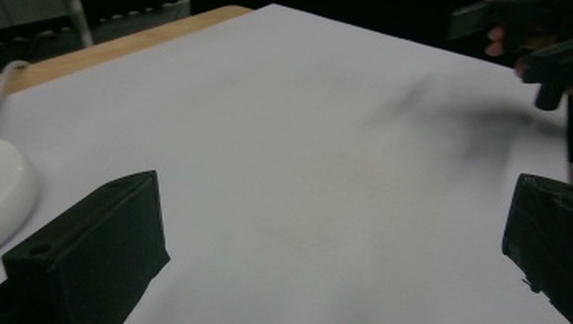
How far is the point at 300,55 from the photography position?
1.599 feet

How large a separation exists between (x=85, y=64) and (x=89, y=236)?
1.536 feet

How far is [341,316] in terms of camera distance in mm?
199

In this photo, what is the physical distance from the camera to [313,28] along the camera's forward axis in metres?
0.579

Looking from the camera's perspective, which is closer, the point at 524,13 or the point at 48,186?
the point at 48,186

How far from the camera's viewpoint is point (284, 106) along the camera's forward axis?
0.379 metres

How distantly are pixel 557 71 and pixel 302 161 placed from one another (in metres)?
0.208

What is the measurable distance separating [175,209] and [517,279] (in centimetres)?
24.1

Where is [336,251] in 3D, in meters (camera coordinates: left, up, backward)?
(-0.034, -0.061, -0.235)

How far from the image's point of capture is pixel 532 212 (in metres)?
0.074

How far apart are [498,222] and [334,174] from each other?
0.134 meters

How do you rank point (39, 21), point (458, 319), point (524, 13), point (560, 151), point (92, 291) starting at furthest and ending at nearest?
1. point (39, 21)
2. point (560, 151)
3. point (524, 13)
4. point (458, 319)
5. point (92, 291)

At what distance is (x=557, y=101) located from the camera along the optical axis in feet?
1.086

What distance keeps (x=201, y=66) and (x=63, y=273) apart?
16.15 inches

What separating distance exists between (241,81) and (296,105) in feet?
0.261

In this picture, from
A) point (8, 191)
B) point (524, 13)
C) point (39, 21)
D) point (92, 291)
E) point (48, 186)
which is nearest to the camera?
point (92, 291)

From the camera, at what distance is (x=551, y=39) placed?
31.6 centimetres

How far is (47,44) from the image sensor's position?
1.575m

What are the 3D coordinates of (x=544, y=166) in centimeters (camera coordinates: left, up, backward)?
(-25.0, -0.4, -32.4)

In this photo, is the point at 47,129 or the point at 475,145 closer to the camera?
the point at 47,129

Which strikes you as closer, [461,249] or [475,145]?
[461,249]

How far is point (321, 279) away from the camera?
0.712ft

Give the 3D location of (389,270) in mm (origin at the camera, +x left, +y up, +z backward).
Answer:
(-68, -72, -225)
